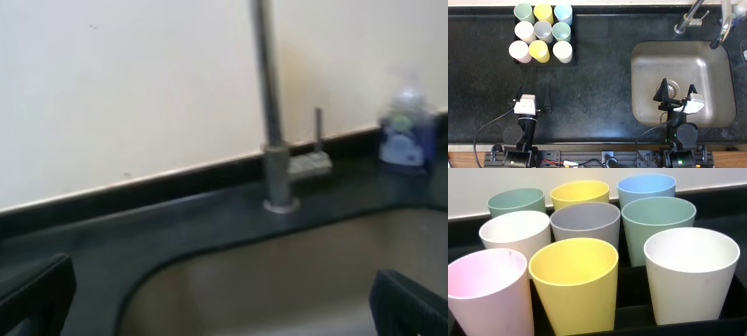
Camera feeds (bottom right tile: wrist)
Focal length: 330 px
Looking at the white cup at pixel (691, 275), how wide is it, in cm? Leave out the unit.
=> 6.8
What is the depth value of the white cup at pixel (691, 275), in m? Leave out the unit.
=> 0.242
